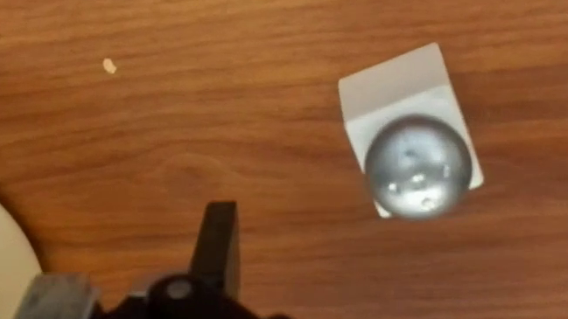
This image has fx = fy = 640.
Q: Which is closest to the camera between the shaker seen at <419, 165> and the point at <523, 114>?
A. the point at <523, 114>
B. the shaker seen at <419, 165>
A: B
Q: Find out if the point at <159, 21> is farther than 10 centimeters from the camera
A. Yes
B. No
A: A
